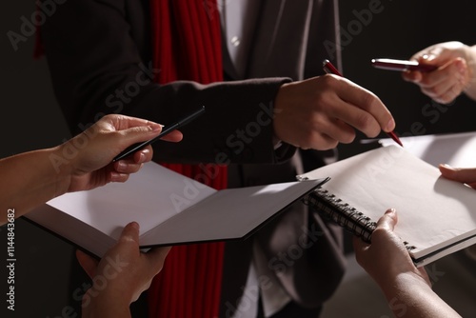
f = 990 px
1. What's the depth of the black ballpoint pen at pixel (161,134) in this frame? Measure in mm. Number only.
906
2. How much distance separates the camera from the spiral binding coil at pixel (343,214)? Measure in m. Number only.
0.906
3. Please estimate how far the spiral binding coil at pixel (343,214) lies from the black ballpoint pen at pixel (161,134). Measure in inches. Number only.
7.2
